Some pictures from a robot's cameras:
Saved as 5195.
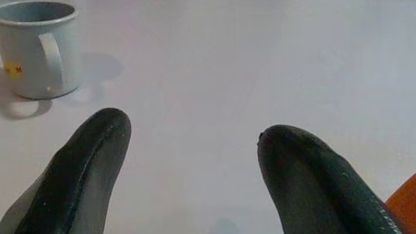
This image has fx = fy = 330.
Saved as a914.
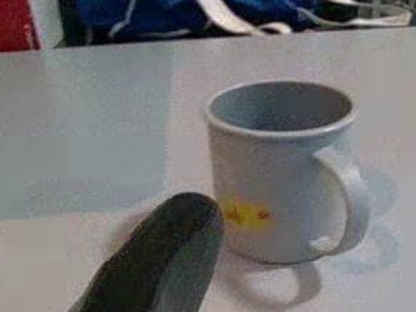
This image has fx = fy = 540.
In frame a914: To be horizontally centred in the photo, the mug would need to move left.
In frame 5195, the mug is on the left.
